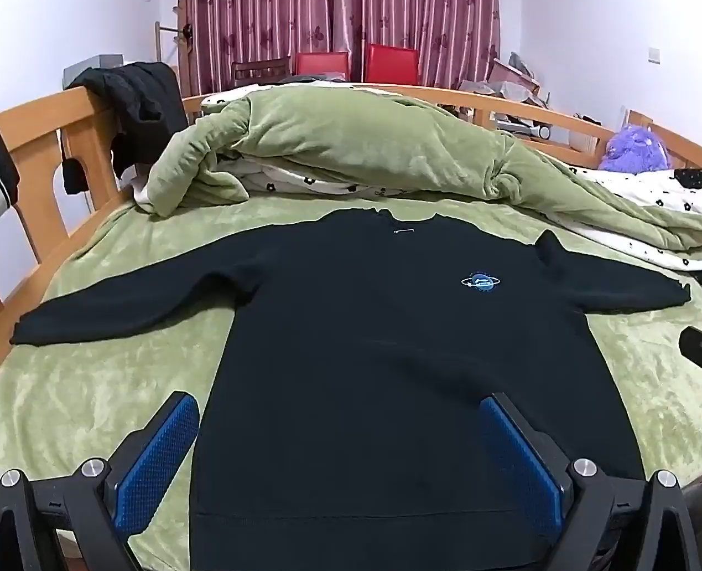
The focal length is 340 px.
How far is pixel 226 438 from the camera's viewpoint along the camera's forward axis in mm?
299

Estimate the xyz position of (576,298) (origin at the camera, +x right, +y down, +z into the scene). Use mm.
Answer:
(389, 19, 495)

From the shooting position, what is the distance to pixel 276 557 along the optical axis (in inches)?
8.34

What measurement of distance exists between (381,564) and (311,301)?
0.35 meters

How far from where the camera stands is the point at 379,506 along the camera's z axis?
0.837 feet

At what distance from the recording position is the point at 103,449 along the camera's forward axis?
266 mm

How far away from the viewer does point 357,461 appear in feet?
0.96

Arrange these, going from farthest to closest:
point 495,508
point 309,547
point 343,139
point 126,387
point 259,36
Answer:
point 259,36 > point 343,139 > point 126,387 > point 495,508 > point 309,547

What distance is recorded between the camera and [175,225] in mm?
702

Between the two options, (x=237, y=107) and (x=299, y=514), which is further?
(x=237, y=107)

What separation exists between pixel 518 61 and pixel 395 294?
2.30 m

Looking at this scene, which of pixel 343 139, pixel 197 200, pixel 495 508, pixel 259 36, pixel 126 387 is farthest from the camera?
pixel 259 36

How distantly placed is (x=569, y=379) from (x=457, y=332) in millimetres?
170

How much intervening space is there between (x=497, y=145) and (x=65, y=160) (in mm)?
1078

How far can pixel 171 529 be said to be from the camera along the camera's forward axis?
0.22 meters

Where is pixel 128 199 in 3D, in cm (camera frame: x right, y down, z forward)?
(-63.3, -25.4, 80.4)

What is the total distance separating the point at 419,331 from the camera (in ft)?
1.43

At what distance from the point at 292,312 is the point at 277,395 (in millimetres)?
141

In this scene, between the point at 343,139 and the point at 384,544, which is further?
the point at 343,139

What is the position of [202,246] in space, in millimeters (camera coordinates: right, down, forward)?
(-283, -76, 606)

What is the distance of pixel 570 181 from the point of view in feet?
2.42

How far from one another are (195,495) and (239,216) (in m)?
0.61

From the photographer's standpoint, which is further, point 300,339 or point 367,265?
point 367,265
